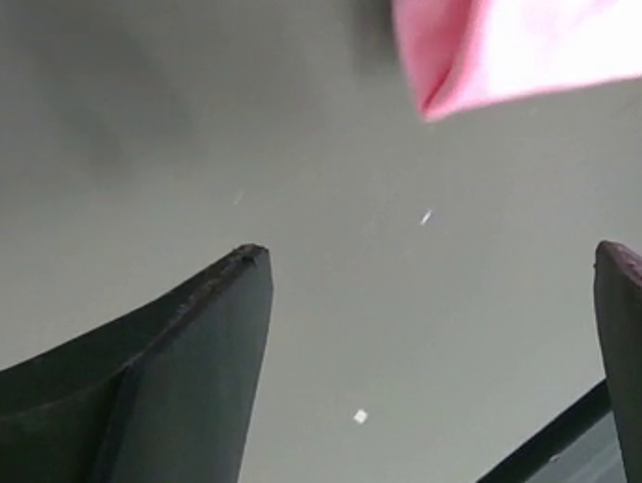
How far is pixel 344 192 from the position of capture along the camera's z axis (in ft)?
0.661

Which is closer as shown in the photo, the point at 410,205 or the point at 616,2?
the point at 616,2

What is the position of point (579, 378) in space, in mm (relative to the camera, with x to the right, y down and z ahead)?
(130, 69, 358)

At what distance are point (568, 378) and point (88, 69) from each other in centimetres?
28.2

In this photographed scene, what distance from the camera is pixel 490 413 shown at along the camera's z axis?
1.082 ft

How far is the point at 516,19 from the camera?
5.95 inches

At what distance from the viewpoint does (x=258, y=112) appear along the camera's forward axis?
0.567 feet

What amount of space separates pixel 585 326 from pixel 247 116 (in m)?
0.218

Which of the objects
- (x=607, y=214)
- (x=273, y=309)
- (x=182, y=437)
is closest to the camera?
(x=182, y=437)

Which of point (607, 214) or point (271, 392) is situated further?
point (607, 214)

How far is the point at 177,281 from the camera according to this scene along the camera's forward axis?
194 mm

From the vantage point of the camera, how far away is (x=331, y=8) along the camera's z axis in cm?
16.4

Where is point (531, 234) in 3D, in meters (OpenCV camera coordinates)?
(0.077, -0.002, 0.259)

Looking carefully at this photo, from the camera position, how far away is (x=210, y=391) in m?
0.117

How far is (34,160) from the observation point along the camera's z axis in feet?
0.511

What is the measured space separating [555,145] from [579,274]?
81mm

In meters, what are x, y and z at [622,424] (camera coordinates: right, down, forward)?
(0.053, 0.032, 0.124)

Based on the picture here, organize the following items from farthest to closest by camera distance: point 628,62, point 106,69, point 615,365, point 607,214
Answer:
point 607,214
point 628,62
point 106,69
point 615,365

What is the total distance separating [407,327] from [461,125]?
8.1cm

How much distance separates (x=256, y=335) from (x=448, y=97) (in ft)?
0.225

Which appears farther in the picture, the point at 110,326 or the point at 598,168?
the point at 598,168

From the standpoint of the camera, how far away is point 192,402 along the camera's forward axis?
0.357 feet

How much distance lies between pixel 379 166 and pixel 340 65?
0.036 m
